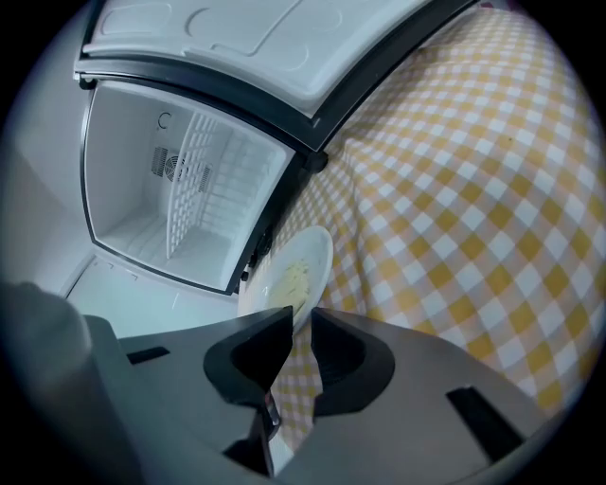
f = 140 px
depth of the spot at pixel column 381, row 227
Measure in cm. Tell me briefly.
The spot at pixel column 381, row 227 has a depth from the camera of 8.5 cm.

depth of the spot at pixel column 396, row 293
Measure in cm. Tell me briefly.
The spot at pixel column 396, row 293 has a depth from the camera of 6.6 cm.

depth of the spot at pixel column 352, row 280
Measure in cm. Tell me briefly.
The spot at pixel column 352, row 280 has a depth from the camera of 9.8 cm.

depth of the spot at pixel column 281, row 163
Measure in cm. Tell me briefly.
The spot at pixel column 281, row 163 has a depth from the camera of 20.4 cm.

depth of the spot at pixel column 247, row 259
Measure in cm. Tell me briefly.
The spot at pixel column 247, row 259 has a depth from the camera of 29.8 cm.

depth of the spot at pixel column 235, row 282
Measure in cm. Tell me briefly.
The spot at pixel column 235, row 282 has a depth from the camera of 33.6 cm.

